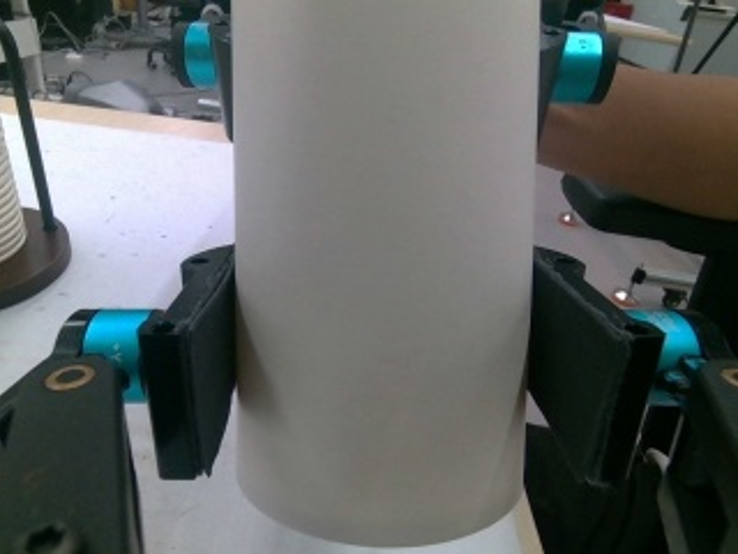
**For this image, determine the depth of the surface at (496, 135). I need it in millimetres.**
81

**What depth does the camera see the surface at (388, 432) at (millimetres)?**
84

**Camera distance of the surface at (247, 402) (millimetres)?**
93

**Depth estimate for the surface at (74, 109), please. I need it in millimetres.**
527

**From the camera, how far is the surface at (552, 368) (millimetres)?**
91

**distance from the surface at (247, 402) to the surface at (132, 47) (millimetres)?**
4050

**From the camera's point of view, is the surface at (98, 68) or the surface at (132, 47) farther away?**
surface at (132, 47)

